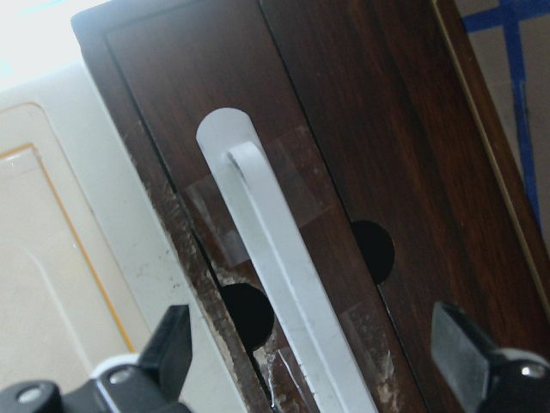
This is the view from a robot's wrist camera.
Aligning the fingers with the handle at pixel (228, 139), as seen in the wrist camera, takes a vertical move of 61mm up.
To line the gripper up with the handle at pixel (228, 139), it needs to move 40mm left.
For the fingertips to be even with the handle at pixel (228, 139), the arm must advance 58mm.
